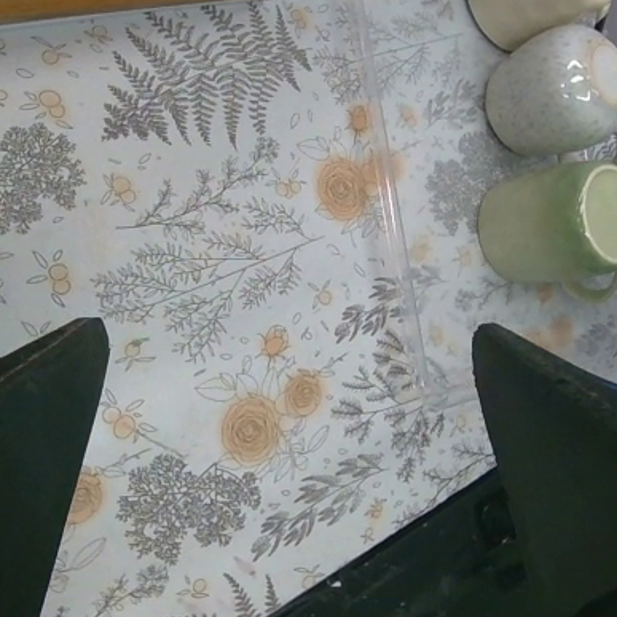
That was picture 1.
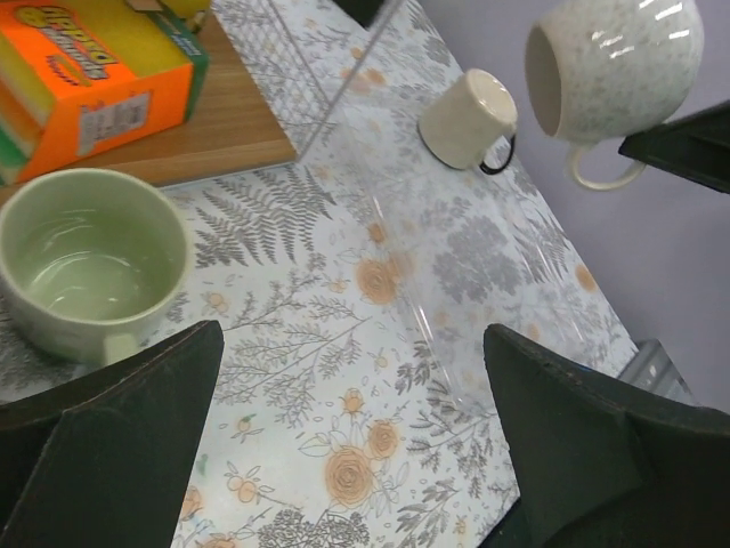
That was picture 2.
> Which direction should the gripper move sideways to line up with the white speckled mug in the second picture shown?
Right
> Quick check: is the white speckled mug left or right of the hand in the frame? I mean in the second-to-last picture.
Right
